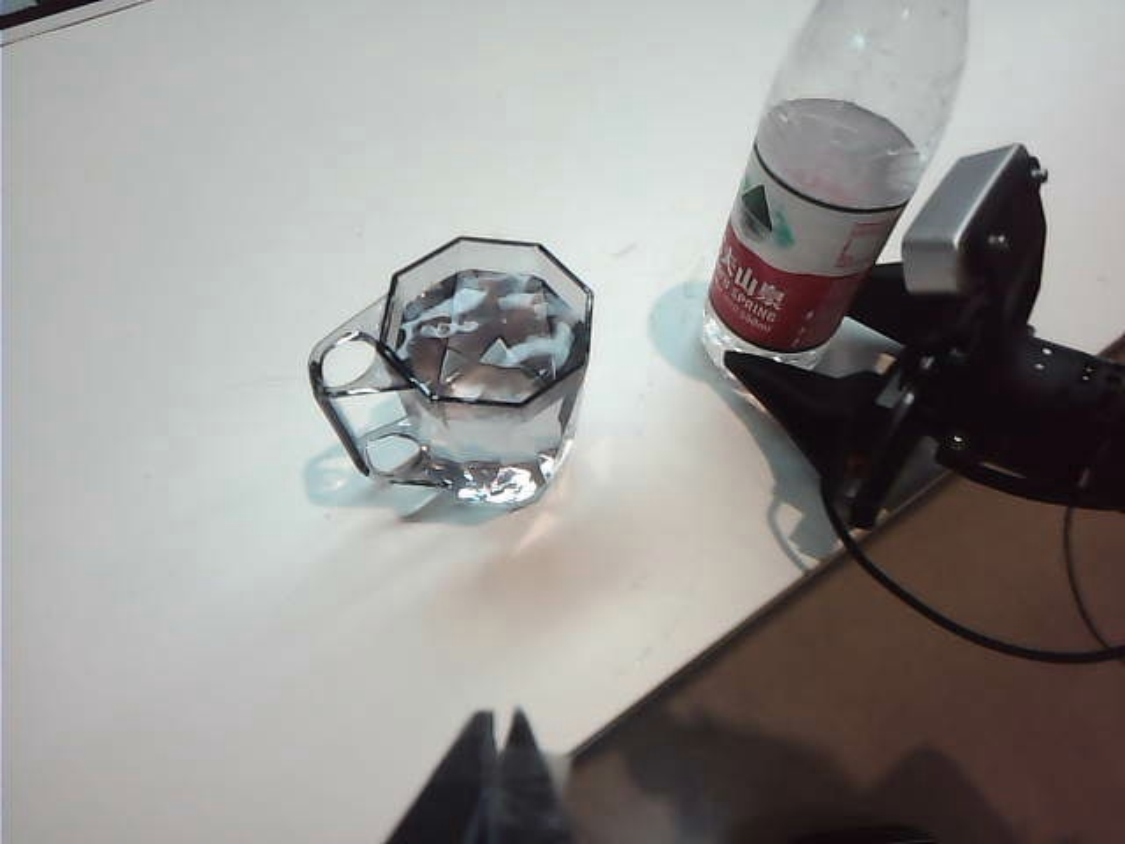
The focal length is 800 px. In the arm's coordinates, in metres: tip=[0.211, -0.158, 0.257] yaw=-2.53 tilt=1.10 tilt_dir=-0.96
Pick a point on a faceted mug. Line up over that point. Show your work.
Faceted mug: at (484, 371)
Where the gripper would land: below the image
Error right in the image ~ -0.027 m
Error up in the image ~ 0.167 m
Image right, in the arm's axes = (cos(yaw), sin(yaw)) = (cos(-2.53), sin(-2.53)) = (-0.819, -0.574)
Image up, in the arm's axes = (-sin(yaw), cos(yaw)) = (0.574, -0.819)
Move = error right * image right + error up * image up = -0.027 * (-0.819, -0.574) + 0.167 * (0.574, -0.819) = (0.118, -0.121) m
Target = tip + move = (0.211, -0.158) + (0.118, -0.121) = (0.329, -0.279) m
Length of the move = sqrt(0.118**2 + (-0.121)**2) = 0.169 m
Lined up to begin with (within 0.02 m)? 0.169 >= 0.02, so no
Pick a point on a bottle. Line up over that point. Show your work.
Bottle: at (827, 194)
Where the gripper would land: below the image
Error right in the image ~ 0.100 m
Error up in the image ~ 0.222 m
Image right, in the arm's axes = (cos(yaw), sin(yaw)) = (cos(-2.53), sin(-2.53)) = (-0.819, -0.574)
Image up, in the arm's axes = (-sin(yaw), cos(yaw)) = (0.574, -0.819)
Move = error right * image right + error up * image up = 0.100 * (-0.819, -0.574) + 0.222 * (0.574, -0.819) = (0.046, -0.239) m
Target = tip + move = (0.211, -0.158) + (0.046, -0.239) = (0.257, -0.397) m
Length of the move = sqrt(0.046**2 + (-0.239)**2) = 0.243 m
Lined up to begin with (within 0.02 m)? 0.243 >= 0.02, so no
